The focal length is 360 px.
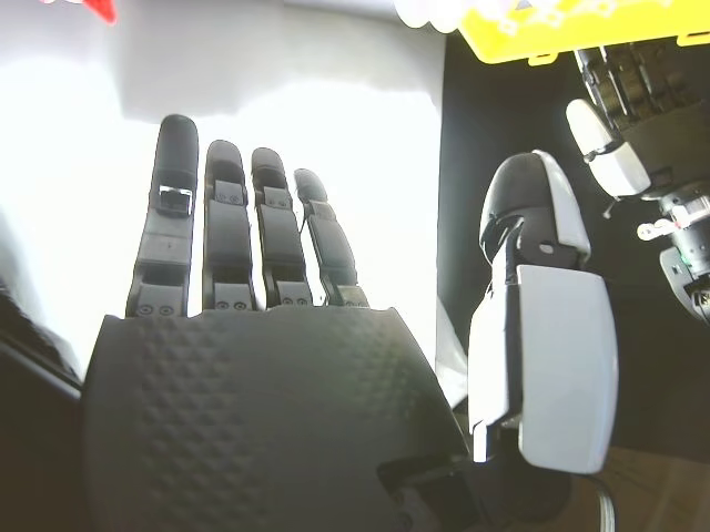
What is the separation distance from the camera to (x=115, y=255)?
0.347 m

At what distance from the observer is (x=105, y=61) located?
0.305 m

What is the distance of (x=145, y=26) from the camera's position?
0.317 metres

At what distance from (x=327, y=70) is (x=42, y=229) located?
35.2 centimetres

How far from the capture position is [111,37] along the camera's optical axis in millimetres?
303

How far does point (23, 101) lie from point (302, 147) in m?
0.265

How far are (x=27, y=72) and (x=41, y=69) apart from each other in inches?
0.44

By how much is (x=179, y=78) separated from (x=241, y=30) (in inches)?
3.50

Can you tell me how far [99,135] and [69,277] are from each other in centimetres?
13.8

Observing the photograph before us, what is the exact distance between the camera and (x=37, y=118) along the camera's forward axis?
28.6 centimetres

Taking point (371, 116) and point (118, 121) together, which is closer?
point (118, 121)

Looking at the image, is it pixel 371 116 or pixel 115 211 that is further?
pixel 371 116

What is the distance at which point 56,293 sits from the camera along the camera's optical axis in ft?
1.067

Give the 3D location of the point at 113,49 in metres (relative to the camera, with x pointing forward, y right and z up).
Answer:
(0.306, -0.223, 0.217)

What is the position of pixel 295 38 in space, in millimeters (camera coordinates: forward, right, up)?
(400, -71, 288)

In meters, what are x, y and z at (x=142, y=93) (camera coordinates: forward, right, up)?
(0.328, -0.207, 0.185)

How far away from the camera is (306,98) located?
1.385ft

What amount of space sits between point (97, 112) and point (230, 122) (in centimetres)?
12.4

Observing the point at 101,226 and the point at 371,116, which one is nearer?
the point at 101,226

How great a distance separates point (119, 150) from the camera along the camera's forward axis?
1.076 feet

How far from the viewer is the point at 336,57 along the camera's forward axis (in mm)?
431
